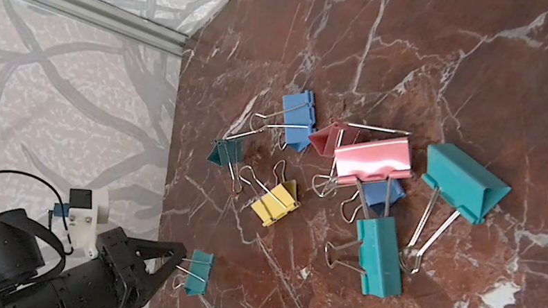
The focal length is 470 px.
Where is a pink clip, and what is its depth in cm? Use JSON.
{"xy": [377, 160], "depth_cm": 33.3}
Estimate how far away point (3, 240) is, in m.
0.438
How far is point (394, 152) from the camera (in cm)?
32.8
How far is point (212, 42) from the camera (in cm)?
69.4
